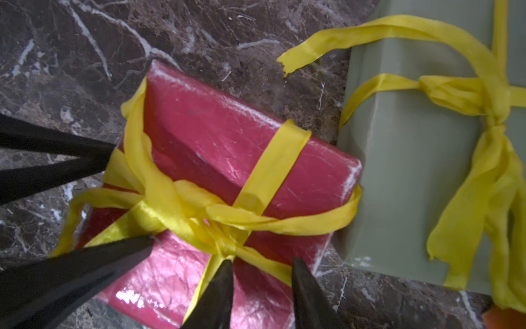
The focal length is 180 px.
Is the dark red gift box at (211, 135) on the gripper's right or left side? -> Left.
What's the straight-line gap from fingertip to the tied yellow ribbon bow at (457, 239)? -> 10.8 cm.
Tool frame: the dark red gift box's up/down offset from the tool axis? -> 5.5 cm up.
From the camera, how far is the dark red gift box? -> 10.2 cm.
